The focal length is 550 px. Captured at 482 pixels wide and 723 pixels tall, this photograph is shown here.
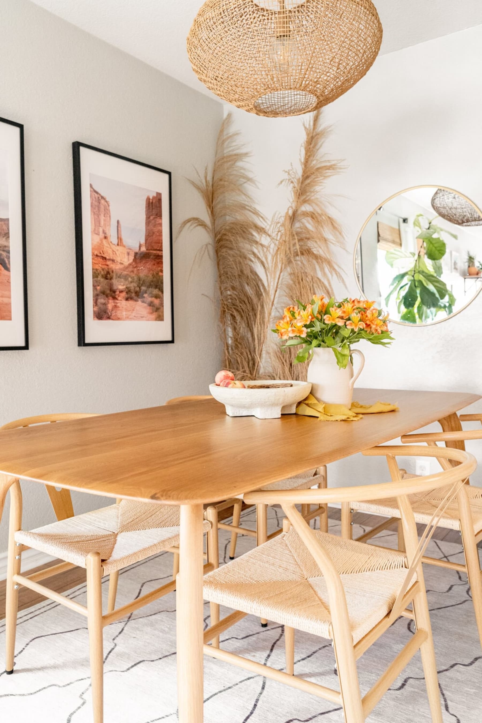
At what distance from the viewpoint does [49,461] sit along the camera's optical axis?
118cm

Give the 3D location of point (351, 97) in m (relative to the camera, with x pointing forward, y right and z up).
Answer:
(3.25, 0.65, 1.55)

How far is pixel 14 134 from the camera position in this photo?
2441 mm

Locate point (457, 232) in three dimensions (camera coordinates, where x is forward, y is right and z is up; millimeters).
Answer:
(2902, 1137, 678)

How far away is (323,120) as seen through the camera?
3.34 metres

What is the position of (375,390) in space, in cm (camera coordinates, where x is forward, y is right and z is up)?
(267, 65, -14)

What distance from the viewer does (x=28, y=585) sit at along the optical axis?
5.24 feet

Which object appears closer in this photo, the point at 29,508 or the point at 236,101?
the point at 236,101

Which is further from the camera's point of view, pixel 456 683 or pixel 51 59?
pixel 51 59

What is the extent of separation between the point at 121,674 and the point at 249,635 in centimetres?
45

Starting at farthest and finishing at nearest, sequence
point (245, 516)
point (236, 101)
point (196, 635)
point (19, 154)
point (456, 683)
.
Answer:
point (245, 516), point (19, 154), point (236, 101), point (456, 683), point (196, 635)

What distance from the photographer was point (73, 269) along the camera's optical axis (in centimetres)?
275

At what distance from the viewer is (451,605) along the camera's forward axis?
210cm

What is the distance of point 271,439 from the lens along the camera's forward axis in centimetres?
142

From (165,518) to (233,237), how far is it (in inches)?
89.8

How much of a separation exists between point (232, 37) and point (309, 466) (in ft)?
4.43

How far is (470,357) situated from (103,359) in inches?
76.5

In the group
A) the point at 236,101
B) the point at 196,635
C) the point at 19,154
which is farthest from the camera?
the point at 19,154

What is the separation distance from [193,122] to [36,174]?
1.32 m

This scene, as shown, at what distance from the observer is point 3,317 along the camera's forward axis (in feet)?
7.91

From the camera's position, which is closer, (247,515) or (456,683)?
(456,683)

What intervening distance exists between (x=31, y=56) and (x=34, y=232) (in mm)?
800

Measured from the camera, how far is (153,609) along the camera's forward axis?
2094 millimetres
